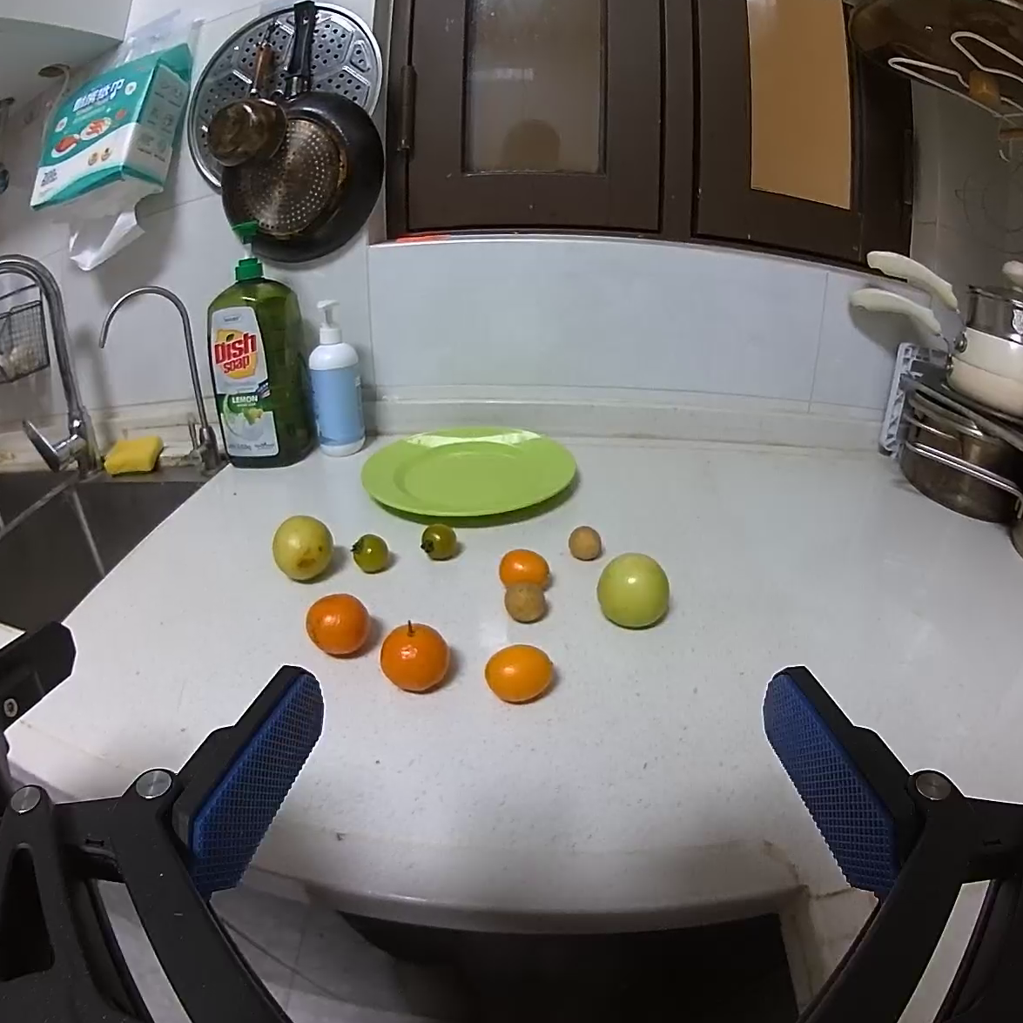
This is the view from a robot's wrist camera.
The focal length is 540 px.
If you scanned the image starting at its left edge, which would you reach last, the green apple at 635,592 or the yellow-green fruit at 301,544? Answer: the green apple
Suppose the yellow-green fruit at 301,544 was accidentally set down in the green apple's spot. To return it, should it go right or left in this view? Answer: left
